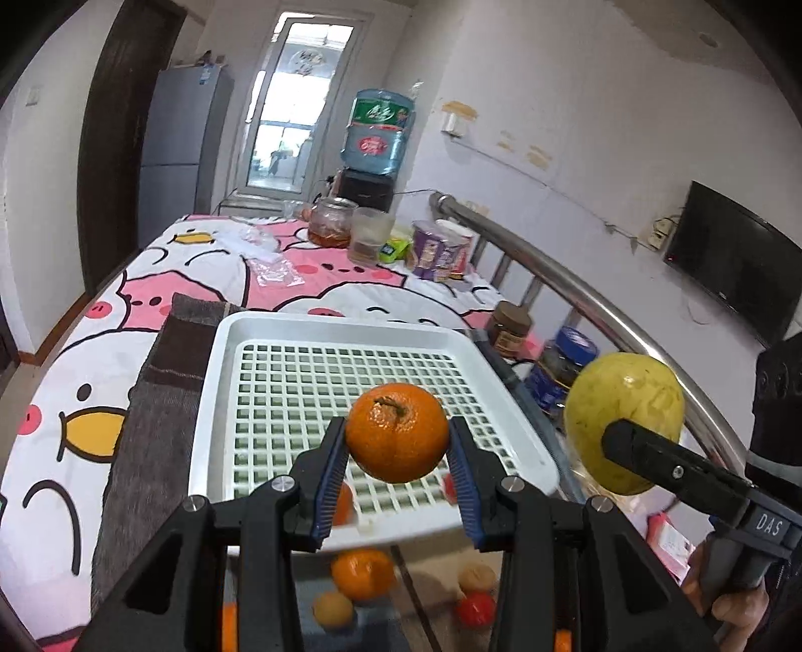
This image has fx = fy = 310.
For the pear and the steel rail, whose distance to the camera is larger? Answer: steel rail
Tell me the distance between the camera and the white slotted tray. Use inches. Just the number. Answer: 9.0
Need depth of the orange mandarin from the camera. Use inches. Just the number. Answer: 3.9
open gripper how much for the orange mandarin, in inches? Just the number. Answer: 1.4
